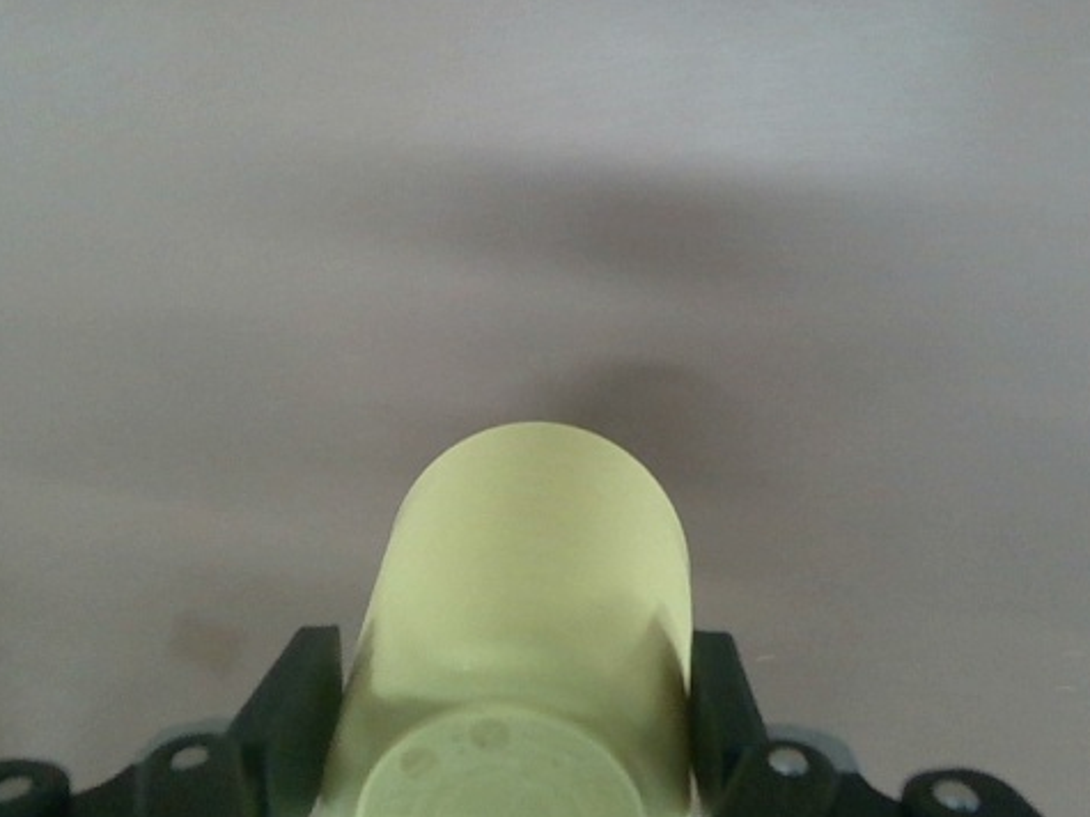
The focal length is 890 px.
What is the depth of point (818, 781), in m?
0.110
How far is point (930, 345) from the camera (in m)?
0.316
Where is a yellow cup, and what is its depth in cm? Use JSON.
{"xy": [510, 758], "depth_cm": 12.2}
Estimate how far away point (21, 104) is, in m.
0.336
